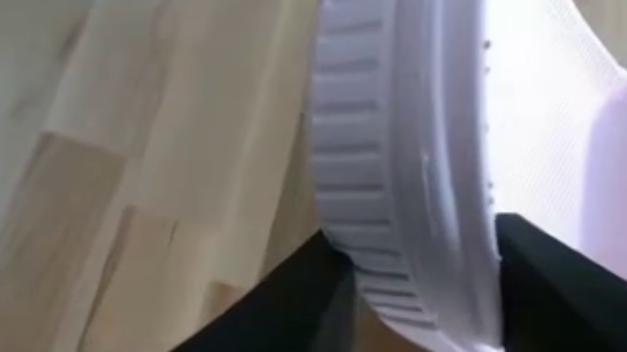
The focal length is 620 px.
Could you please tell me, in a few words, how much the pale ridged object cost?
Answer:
The photo can't tell me that.
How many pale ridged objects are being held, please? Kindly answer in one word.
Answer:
One
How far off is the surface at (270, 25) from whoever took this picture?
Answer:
Depth: 0.352 metres.
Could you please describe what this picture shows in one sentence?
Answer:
A black gripper holds a pale, whitish-lilac object with a ridged edge above a light wooden surface.
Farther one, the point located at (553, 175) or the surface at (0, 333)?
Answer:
It would be the surface at (0, 333).
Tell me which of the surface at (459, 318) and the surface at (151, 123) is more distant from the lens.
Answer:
The surface at (151, 123) is farther.
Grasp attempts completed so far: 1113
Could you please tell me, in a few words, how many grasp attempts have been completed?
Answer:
1113 grasp attempts
